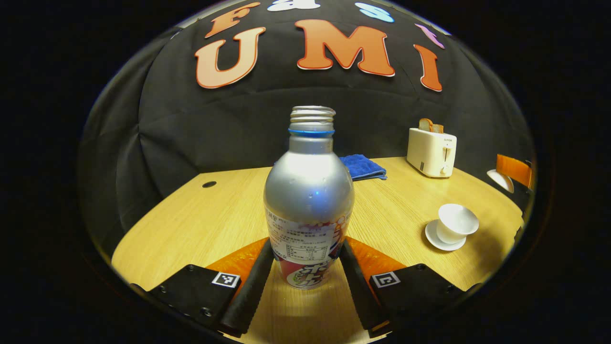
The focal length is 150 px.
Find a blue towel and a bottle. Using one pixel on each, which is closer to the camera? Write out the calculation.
Blue towel: at (365, 170), depth ≈ 39.9 cm
Bottle: at (308, 194), depth ≈ 7.6 cm
Comparison: 7.6 < 39.9
Answer: bottle
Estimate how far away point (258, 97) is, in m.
0.394
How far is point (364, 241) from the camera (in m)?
0.184
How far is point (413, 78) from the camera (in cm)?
35.1
